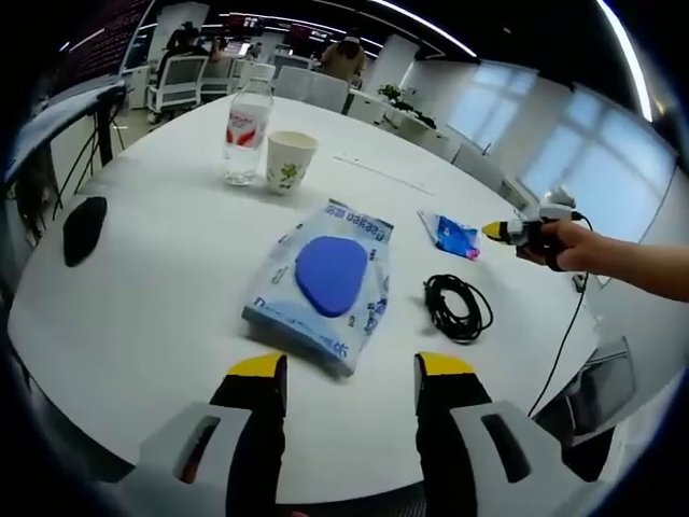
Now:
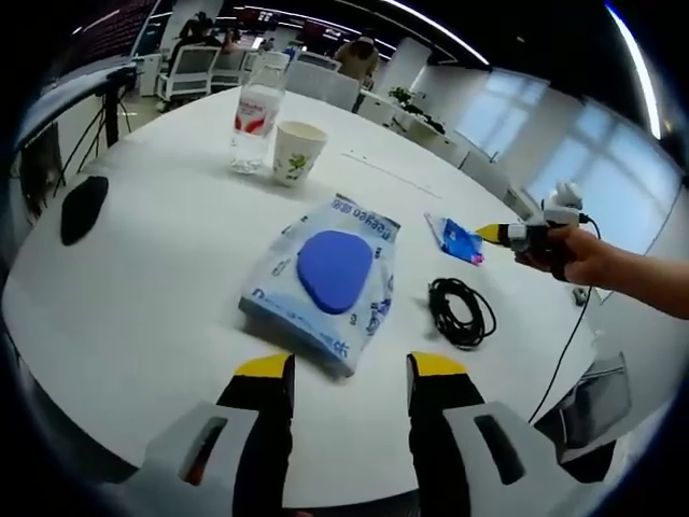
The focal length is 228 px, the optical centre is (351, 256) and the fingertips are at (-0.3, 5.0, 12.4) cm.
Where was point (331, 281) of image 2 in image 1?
[328, 286]
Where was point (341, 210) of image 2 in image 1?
[335, 215]
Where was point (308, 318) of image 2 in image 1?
[307, 322]
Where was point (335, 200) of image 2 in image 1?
[328, 206]
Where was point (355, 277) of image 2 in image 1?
[352, 280]
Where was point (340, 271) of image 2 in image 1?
[337, 276]
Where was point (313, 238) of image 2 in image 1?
[309, 244]
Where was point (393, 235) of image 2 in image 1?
[387, 236]
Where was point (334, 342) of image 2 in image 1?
[334, 343]
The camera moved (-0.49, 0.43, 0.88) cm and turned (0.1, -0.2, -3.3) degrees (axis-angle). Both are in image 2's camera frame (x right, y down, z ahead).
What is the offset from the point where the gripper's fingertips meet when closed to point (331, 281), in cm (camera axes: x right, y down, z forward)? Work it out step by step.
In image 1: (328, 286)
Lens distortion: small
With the camera's turn undone = (328, 286) rotated by (-0.1, 0.2, 3.3) degrees = (327, 285)
Disparity in x = 327 − 331 = -4 px, too small to triangulate
Depth ≈ 21.1 cm
Right of the camera = (x − centre x) × depth ÷ focal length = (331 − 351) × 21.1 ÷ 228 = -1.9 cm
Down from the camera = (y − centre y) × depth ÷ focal length = (281 − 256) × 21.1 ÷ 228 = 2.3 cm
Offset = (right, down, depth) − fingertips = (-1.9, 2.3, 21.1) − (-0.3, 5.0, 12.4) = (-1.6, -2.7, 8.7) cm
Between the fingers? no
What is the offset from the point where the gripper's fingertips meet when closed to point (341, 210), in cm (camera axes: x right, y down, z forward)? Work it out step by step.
In image 1: (335, 215)
Lens distortion: small
With the camera's turn undone = (335, 215) rotated by (-0.1, 0.2, 3.3) degrees = (338, 215)
Disparity in y = 215 − 210 = 5 px, too small to triangulate
Depth ≈ 28.7 cm
Right of the camera = (x − centre x) × depth ÷ focal length = (341 − 351) × 28.7 ÷ 228 = -1.3 cm
Down from the camera = (y − centre y) × depth ÷ focal length = (210 − 256) × 28.7 ÷ 228 = -5.8 cm
Offset = (right, down, depth) − fingertips = (-1.3, -5.8, 28.7) − (-0.3, 5.0, 12.4) = (-1.0, -10.8, 16.3) cm
Between the fingers? no
